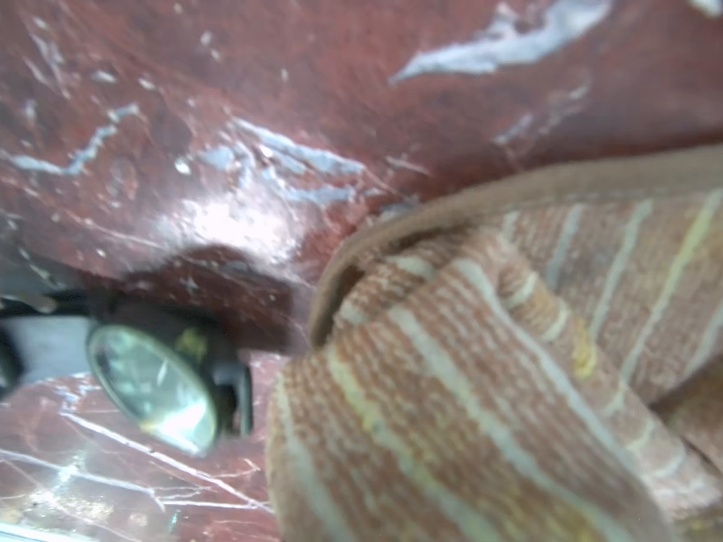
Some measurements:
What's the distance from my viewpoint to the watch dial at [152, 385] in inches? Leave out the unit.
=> 3.2
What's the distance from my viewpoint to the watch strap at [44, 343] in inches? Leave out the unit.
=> 3.2
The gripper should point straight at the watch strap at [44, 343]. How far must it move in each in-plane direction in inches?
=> 3.2 left and 1.3 up
